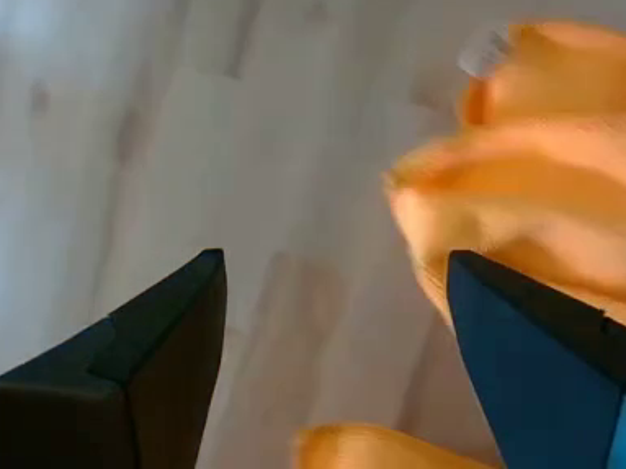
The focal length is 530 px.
1. If you want to line up with the orange towel at [597, 209], is it a left or a right move?
right
2. Along the gripper's pointing direction, would the orange towel at [597, 209] lie beyond a 40 millimeters advance?
yes
